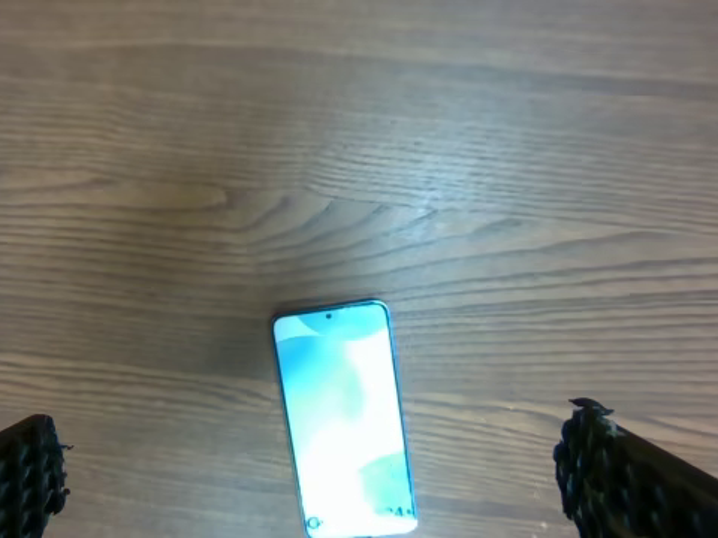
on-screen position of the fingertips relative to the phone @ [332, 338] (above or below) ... below
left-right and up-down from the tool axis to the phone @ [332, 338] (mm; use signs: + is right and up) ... [+24, -103]
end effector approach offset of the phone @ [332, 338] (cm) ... 18.8
